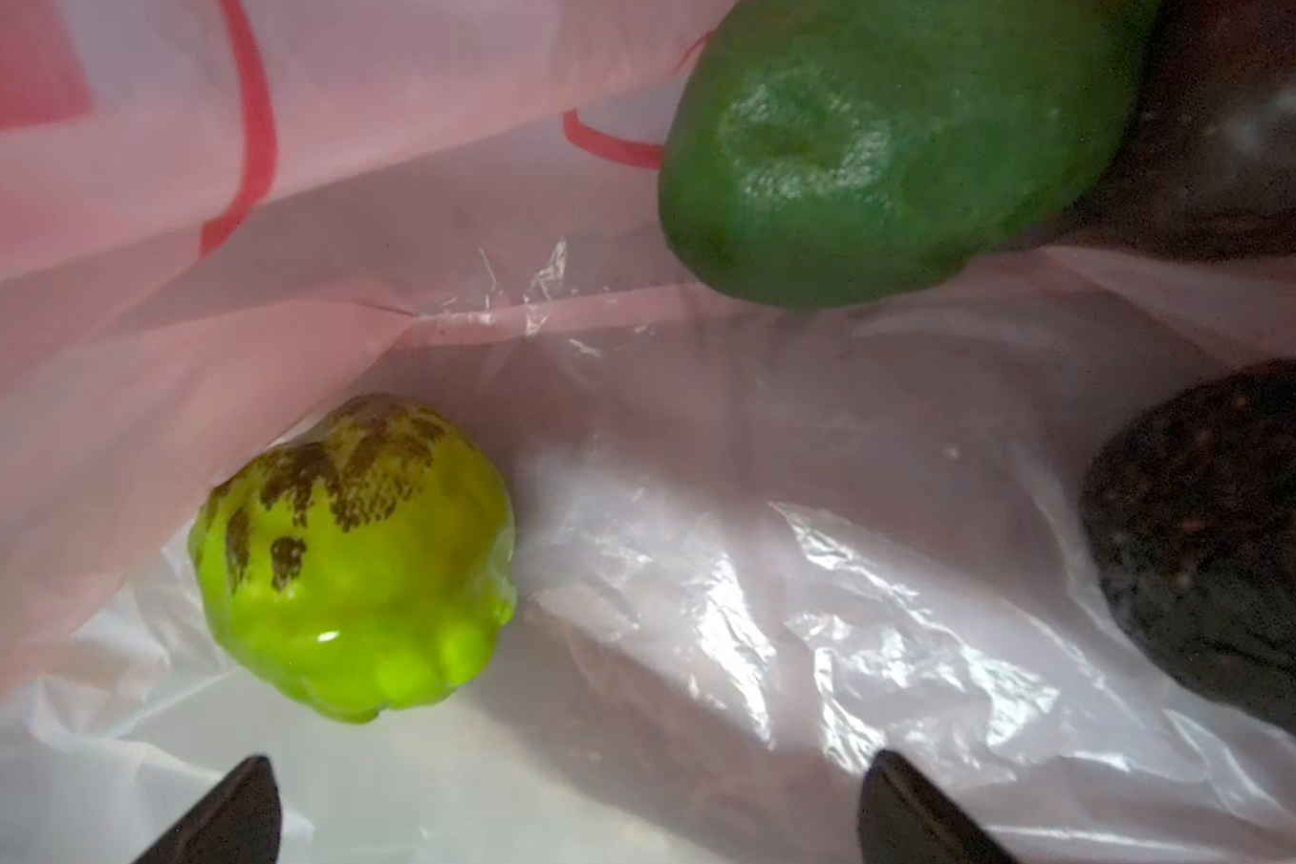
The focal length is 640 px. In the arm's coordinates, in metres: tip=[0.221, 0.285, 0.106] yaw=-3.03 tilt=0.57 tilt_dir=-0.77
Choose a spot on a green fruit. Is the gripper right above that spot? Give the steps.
Green fruit: at (907, 101)
Going straight down, the gripper lands at: (681, 604)
Gap right in the picture: about 0.048 m
Gap up in the picture: about 0.100 m
Picture right, in the arm's axes = (cos(yaw), sin(yaw)) = (cos(-3.03), sin(-3.03)) = (-0.994, -0.111)
Picture up, in the arm's axes = (-sin(yaw), cos(yaw)) = (0.111, -0.994)
Move = gap right * picture right + gap up * picture up = 0.048 * (-0.994, -0.111) + 0.100 * (0.111, -0.994) = (-0.037, -0.105) m
New position = tip + move = (0.221, 0.285) + (-0.037, -0.105) = (0.184, 0.180) m
Distance to move = sqrt((-0.037)^2 + (-0.105)^2) = 0.111 m
Lined up (within 0.02 m)? 0.111 >= 0.02, so no
